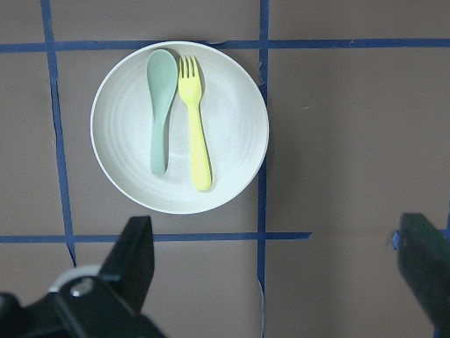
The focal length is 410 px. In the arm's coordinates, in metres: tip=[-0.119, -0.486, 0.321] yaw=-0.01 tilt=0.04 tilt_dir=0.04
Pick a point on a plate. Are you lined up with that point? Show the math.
Plate: pixel (233, 106)
Going straight down, the gripper lands at: (250, 104)
Error right in the picture ≈ -0.019 m
Error up in the picture ≈ -0.004 m
Picture right, in the arm's axes = (cos(yaw), sin(yaw)) = (cos(-0.01), sin(-0.01)) = (1.000, -0.010)
Picture up, in the arm's axes = (-sin(yaw), cos(yaw)) = (0.010, 1.000)
Move = error right × picture right + error up × picture up = -0.019 × (1.000, -0.010) + (-0.004) × (0.010, 1.000) = (-0.019, -0.004) m
Goal = tip + move = (-0.119, -0.486) + (-0.019, -0.004) = (-0.138, -0.490) m
Length of the move = √((-0.019)² + (-0.004)²) = 0.019 m
Lined up (within 0.02 m)? 0.019 < 0.02, so yes
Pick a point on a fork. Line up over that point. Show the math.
Fork: pixel (190, 91)
Going straight down, the gripper lands at: (250, 104)
Error right in the picture ≈ -0.066 m
Error up in the picture ≈ 0.017 m
Picture right, in the arm's axes = (cos(yaw), sin(yaw)) = (cos(-0.01), sin(-0.01)) = (1.000, -0.010)
Picture up, in the arm's axes = (-sin(yaw), cos(yaw)) = (0.010, 1.000)
Move = error right × picture right + error up × picture up = -0.066 × (1.000, -0.010) + 0.017 × (0.010, 1.000) = (-0.066, 0.018) m
Goal = tip + move = (-0.119, -0.486) + (-0.066, 0.018) = (-0.185, -0.468) m
Length of the move = √((-0.066)² + 0.018²) = 0.068 m
Lined up already (within 0.02 m)? 0.068 ≥ 0.02, so no
